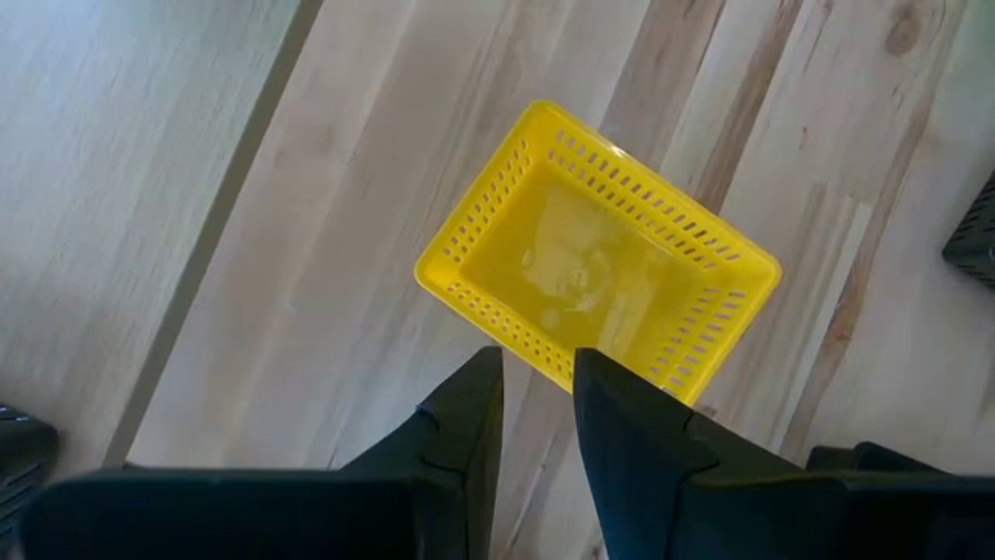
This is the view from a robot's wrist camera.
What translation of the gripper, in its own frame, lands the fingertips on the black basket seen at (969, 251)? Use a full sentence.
Using the gripper's own axes, the move from the fingertips to the black basket seen at (969, 251) is 25.5 centimetres to the right, 2.3 centimetres down and 17.7 centimetres forward.
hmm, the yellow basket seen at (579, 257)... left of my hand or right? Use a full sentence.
For alignment with the yellow basket seen at (579, 257), the direction of travel is right.
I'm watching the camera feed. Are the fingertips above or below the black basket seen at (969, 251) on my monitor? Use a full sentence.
In the photo, the fingertips are below the black basket seen at (969, 251).
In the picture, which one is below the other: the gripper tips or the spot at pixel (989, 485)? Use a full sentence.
The spot at pixel (989, 485) appears below the gripper tips in the picture.
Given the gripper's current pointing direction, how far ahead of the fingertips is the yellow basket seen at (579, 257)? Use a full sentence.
Moving straight along its axis, the tool tip reaches the level of the yellow basket seen at (579, 257) after 19.9 centimetres.
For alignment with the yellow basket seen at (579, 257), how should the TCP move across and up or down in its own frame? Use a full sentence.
The sideways and vertical offset from the gripper's axis to the yellow basket seen at (579, 257) is 3.7 centimetres to the right and 3.4 centimetres down.
